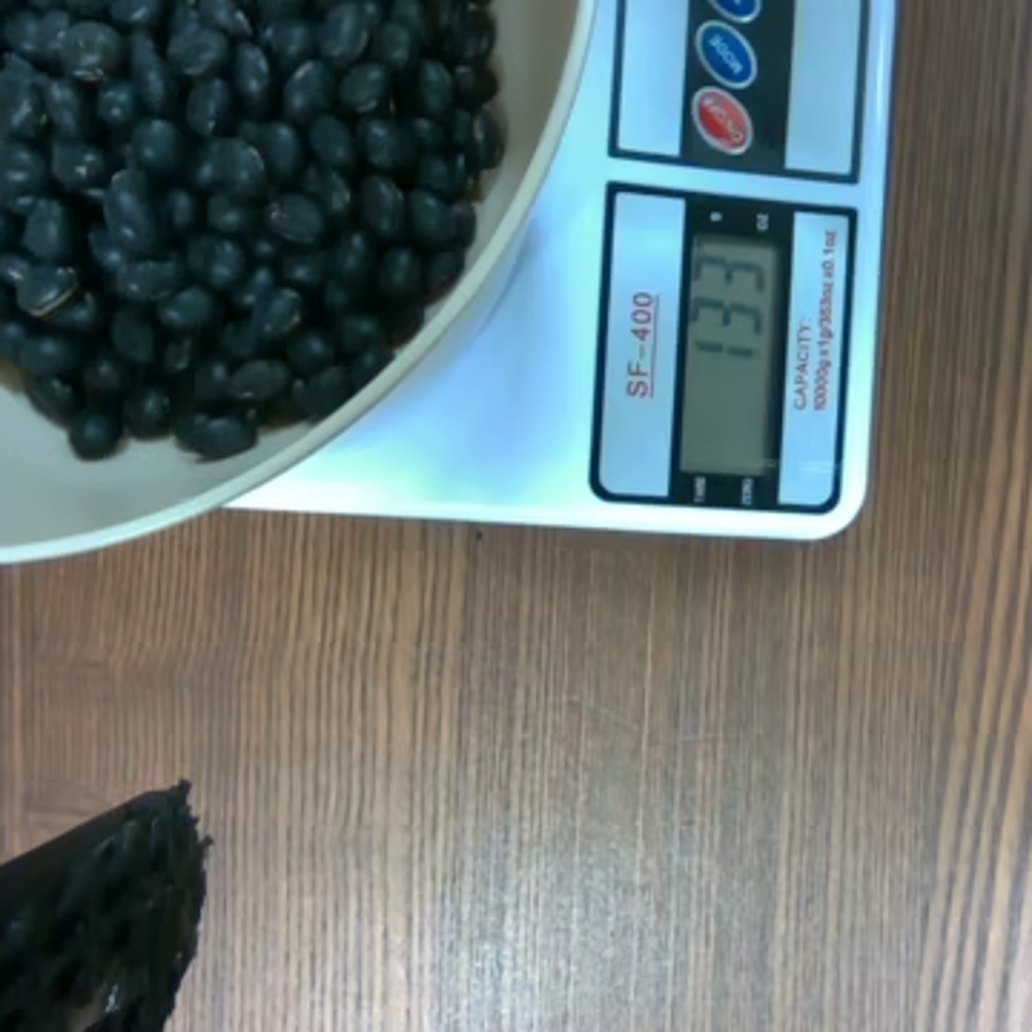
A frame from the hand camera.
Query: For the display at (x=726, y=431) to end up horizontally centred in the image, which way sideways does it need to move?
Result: left
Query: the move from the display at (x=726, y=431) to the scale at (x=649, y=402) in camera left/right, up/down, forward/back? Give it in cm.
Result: left: 1.7, up: 0.6 and back: 0.3
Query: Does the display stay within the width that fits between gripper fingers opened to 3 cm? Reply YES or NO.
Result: YES.
